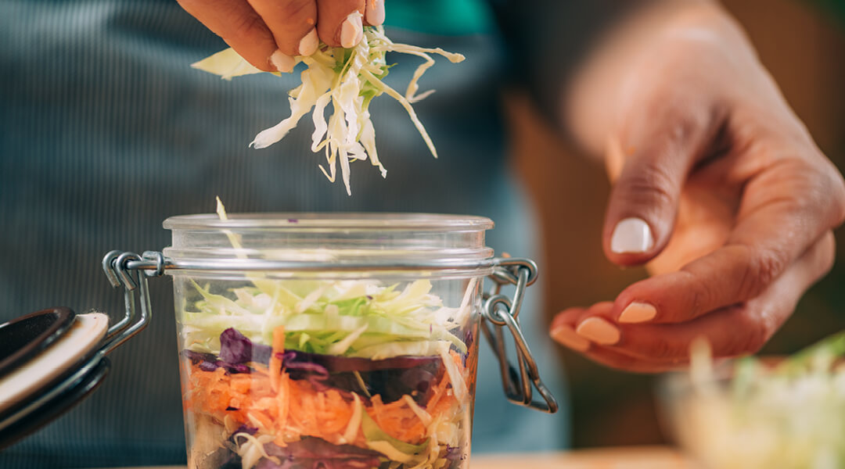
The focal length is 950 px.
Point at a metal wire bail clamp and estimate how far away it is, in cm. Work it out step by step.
Position in the image: (509, 319)
Opposite edges: (499, 258), (528, 406)
Size in the image = sqrt((528 - 499)**2 + (406 - 258)**2) = 151 px
Physical size ~ 4.7 cm
Depth = focal length * physical size / size in the image = 950 * 4.7 / 151 = 29.6 cm
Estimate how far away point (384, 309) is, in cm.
25.4
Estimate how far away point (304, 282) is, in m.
0.253
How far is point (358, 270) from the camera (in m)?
0.251
